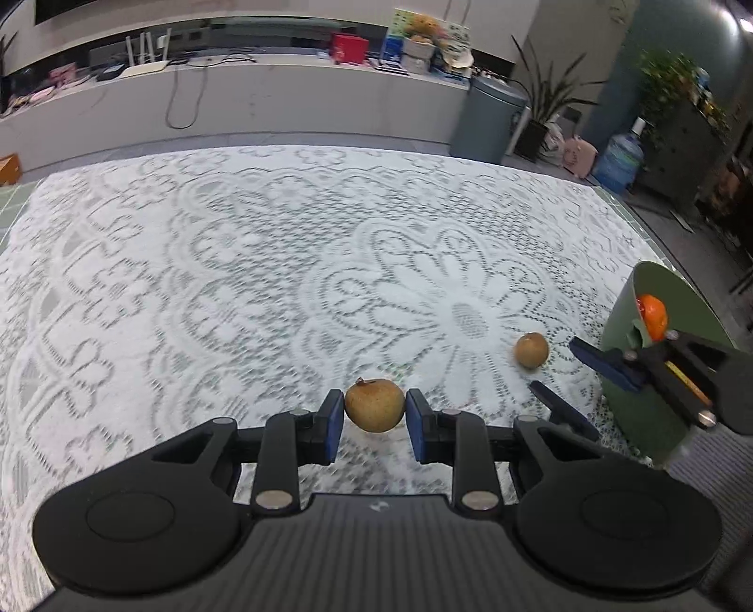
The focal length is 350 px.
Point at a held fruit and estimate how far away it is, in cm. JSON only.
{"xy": [375, 405], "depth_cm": 14.2}
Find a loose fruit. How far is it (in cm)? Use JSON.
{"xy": [532, 350], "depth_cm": 23.4}
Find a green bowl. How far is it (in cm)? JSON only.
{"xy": [668, 301], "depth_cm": 27.1}
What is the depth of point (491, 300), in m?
0.28
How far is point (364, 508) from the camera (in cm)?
5.8
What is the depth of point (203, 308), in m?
0.22
